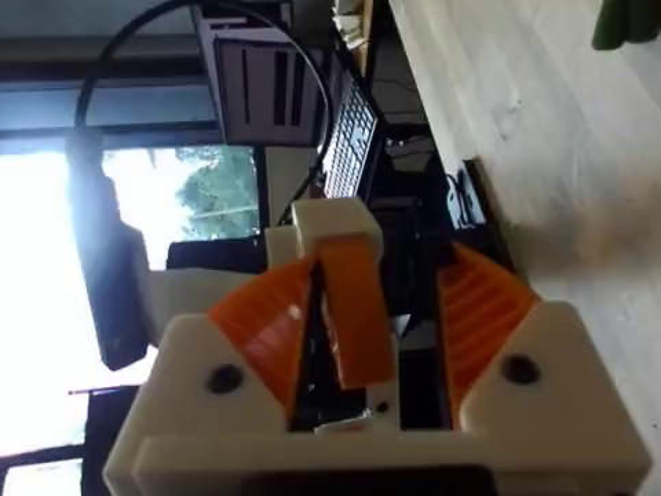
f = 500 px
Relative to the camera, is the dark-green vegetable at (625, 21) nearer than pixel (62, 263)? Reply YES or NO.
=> YES
